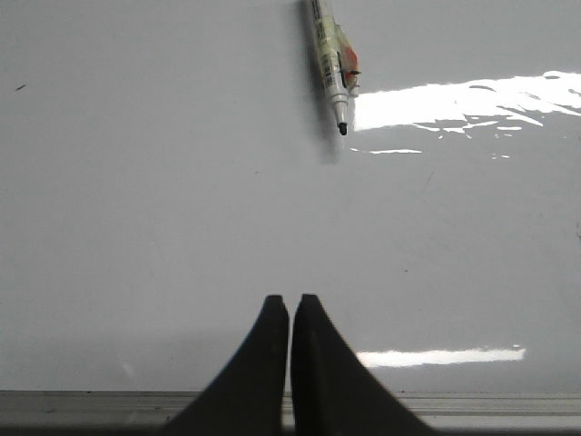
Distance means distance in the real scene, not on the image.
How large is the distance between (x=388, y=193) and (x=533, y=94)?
0.407 feet

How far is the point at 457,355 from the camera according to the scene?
0.848 feet

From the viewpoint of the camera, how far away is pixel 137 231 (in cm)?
29.0

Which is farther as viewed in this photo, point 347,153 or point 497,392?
point 347,153

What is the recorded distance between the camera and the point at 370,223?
28.5 centimetres

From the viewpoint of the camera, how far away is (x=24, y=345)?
26.9 centimetres

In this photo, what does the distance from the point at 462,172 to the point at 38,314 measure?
0.921ft

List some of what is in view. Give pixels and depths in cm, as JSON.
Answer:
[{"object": "marker", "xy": [330, 54], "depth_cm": 29.8}]

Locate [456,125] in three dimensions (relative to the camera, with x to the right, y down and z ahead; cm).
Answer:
(11.2, -5.0, 30.5)

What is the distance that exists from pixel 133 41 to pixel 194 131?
0.302ft

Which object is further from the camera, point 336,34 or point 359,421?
point 336,34

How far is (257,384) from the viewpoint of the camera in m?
0.074

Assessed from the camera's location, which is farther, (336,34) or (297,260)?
(336,34)

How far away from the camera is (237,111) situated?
31.7 centimetres

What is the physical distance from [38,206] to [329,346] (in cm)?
27.6

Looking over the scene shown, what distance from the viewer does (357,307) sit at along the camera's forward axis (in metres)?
0.269

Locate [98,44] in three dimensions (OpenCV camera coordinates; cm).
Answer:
(-14.5, -11.7, 34.1)

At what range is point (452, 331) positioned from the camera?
10.35 inches
